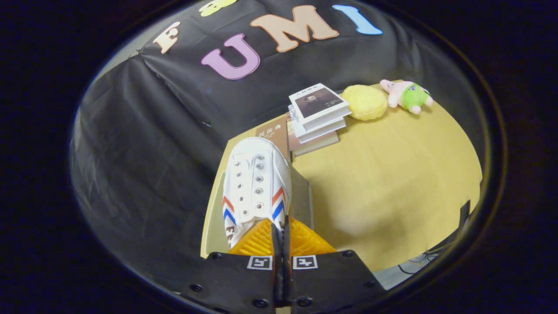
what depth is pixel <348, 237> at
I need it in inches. roughly 10.0 inches
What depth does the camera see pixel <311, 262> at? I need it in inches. roughly 2.5 inches
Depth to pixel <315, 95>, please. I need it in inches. roughly 18.3 inches
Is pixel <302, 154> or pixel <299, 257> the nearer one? pixel <299, 257>
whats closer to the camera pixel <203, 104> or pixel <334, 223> pixel <334, 223>
